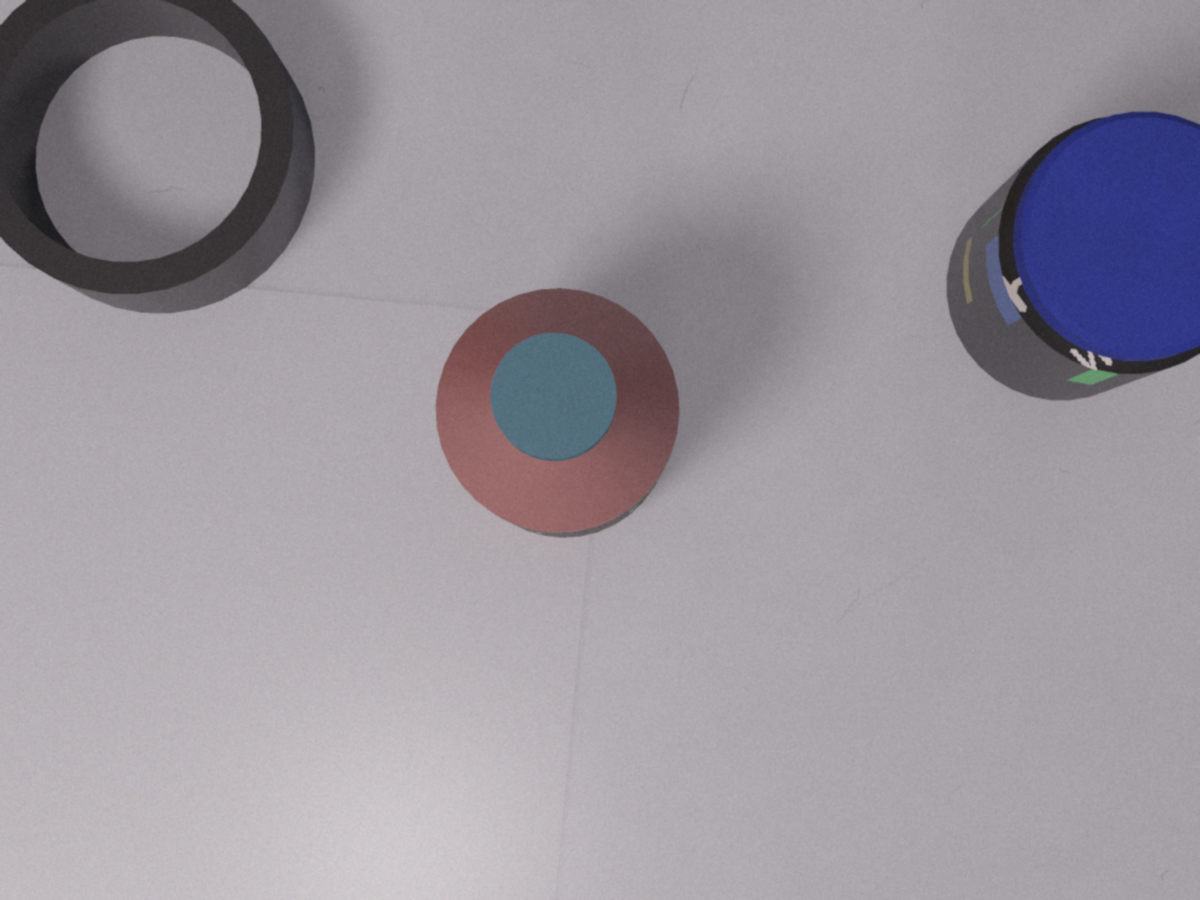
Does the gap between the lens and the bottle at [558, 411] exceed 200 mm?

yes

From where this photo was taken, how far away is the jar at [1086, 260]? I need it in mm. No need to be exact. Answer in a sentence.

In this image, the depth of the jar at [1086, 260] is roughly 574 mm.

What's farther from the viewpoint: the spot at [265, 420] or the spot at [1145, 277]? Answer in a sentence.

Between the spot at [265, 420] and the spot at [1145, 277], the more distant from the lens is the spot at [265, 420].

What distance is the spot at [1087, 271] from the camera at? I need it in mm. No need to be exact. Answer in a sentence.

Relative to the camera, the spot at [1087, 271] sits at a depth of 574 mm.

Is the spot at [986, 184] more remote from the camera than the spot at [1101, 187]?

yes

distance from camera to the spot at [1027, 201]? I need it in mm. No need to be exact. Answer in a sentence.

The distance between the lens and the spot at [1027, 201] is 576 mm.

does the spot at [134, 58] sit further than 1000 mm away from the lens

no

